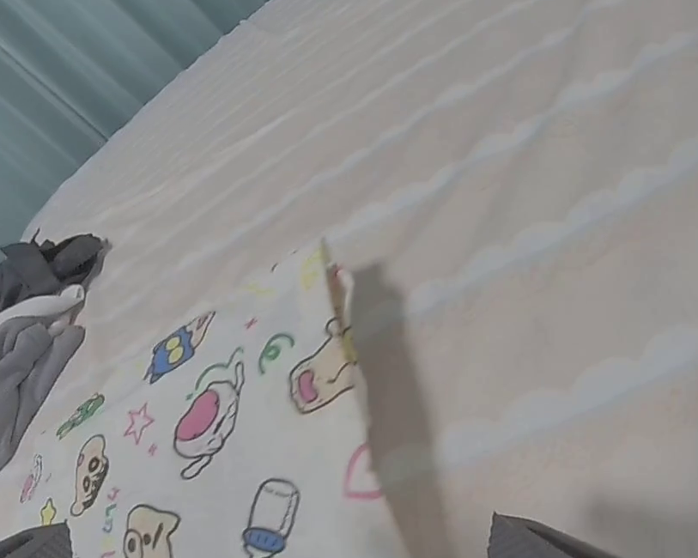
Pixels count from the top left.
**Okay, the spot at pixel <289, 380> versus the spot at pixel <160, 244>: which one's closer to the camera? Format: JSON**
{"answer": "spot at pixel <289, 380>"}

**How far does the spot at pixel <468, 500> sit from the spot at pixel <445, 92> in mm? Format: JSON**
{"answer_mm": 278}

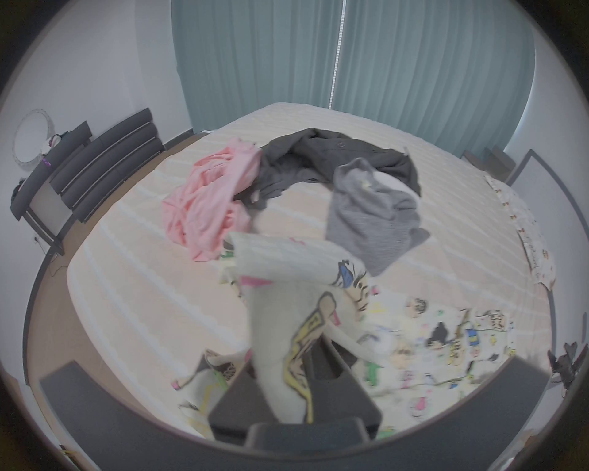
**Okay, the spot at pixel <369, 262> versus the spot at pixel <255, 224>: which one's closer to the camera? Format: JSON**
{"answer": "spot at pixel <369, 262>"}

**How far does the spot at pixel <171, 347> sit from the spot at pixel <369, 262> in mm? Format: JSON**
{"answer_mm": 304}

